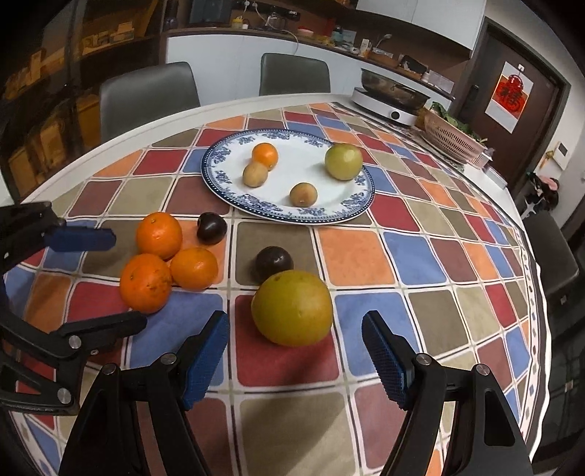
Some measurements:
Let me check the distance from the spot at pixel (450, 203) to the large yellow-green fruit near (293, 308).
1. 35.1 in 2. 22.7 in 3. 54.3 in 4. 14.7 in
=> 4
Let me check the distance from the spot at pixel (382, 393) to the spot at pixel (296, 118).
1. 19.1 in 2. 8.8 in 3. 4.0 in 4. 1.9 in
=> 1
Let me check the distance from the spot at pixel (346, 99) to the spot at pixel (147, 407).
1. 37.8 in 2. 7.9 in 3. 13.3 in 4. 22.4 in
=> 1
